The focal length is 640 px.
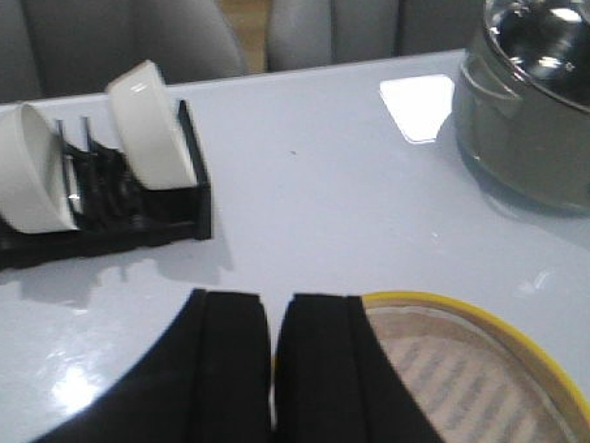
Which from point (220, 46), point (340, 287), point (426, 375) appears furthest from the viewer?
point (220, 46)

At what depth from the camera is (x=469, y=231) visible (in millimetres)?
668

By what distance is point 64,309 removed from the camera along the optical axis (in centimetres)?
56.1

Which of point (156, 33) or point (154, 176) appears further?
point (156, 33)

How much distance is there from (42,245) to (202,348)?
20.58 inches

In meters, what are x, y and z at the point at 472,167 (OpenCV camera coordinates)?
(0.200, -0.061, 0.728)

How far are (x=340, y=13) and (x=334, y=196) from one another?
1.183ft

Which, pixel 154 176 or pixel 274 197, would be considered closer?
pixel 154 176

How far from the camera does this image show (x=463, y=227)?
0.67 meters

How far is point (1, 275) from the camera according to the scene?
22.61 inches

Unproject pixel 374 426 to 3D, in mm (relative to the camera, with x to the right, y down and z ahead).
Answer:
(10, 26, 82)

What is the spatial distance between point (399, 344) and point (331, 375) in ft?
1.24

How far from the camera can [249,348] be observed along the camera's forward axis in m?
0.10

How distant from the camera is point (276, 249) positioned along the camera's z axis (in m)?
0.63

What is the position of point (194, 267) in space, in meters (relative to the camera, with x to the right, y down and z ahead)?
(-0.095, 0.044, 0.603)

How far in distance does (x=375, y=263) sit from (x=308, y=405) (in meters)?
0.55

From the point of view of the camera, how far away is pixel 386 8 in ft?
3.12

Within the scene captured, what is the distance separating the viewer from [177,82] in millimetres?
810

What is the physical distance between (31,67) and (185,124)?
0.33m

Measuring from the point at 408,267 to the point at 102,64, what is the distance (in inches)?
18.90

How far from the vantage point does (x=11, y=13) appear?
77.9cm

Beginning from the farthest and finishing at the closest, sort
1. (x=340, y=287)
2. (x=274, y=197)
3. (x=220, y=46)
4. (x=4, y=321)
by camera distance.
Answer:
(x=220, y=46)
(x=274, y=197)
(x=340, y=287)
(x=4, y=321)

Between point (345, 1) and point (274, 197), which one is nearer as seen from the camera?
point (274, 197)
